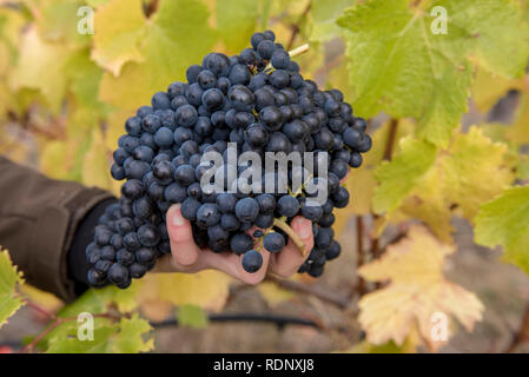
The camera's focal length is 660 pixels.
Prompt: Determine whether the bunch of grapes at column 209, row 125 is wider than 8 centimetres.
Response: Yes

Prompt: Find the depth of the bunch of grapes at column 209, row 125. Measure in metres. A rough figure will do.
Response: 0.42

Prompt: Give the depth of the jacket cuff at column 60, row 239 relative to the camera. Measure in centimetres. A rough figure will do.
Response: 54

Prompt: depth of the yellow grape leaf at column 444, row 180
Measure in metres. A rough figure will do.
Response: 0.55

